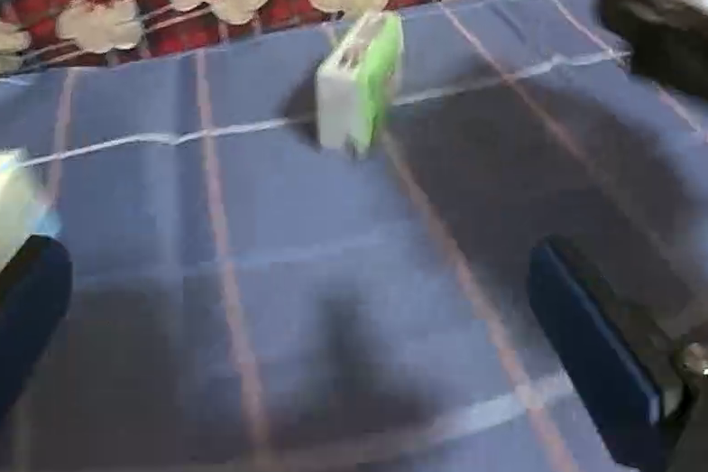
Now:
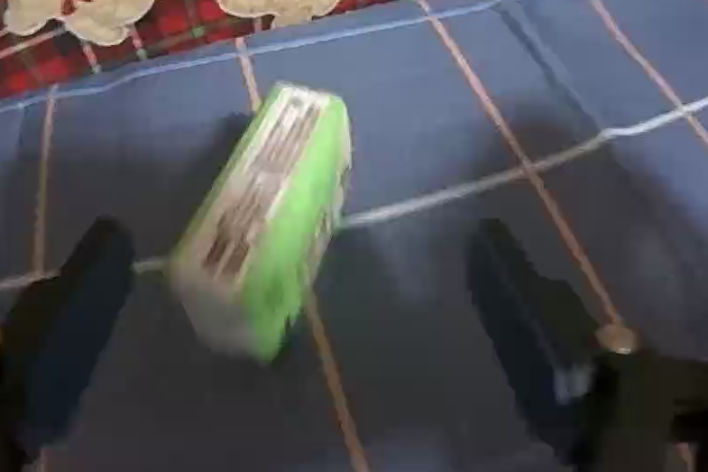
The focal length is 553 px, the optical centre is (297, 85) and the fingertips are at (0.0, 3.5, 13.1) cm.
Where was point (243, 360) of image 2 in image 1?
[348, 141]
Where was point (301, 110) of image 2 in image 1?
[380, 21]
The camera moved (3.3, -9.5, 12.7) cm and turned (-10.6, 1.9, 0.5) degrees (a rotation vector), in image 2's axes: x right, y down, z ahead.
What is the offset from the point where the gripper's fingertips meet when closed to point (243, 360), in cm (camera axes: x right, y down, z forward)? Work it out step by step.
In image 1: (348, 141)
Lens distortion: too large to triangulate
Depth ≈ 14.9 cm
Right of the camera ≈ -1.6 cm
Down from the camera ≈ 8.1 cm
From the fingertips = (right, down, depth) - fingertips = (-1.6, 8.1, 14.9) - (0.0, 3.5, 13.1) = (-1.6, 4.6, 1.8) cm
Between the fingers? no
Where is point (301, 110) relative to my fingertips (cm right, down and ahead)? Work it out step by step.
In image 1: (380, 21)
Lens distortion: small
With the camera's turn undone = (380, 21) rotated by (10.6, -1.9, -0.5) degrees = (363, -86)
Parallax in y = -86 - 110 = -196 px
Pixels from centre = -86 - 85 = -171 px
Depth = (focal length * move down - pixels from centre * move ahead) / parallax = (553 * (-9.5) - (-171) * 12.7) / (-196) = (-5253.5 - (-2171.7)) / (-196) = -3081.8 / (-196) = 15.7 cm
Right of the camera = (x - centre x) * depth / focal length = (301 - 297) * 15.7 / 553 = 0.1 cm
Down from the camera = (y - centre y) * depth / focal length = (110 - 85) * 15.7 / 553 = 0.7 cm
From the fingertips = (right, down, depth) - fingertips = (0.1, 0.7, 15.7) - (0.0, 3.5, 13.1) = (0.1, -2.8, 2.6) cm
Between the fingers? no
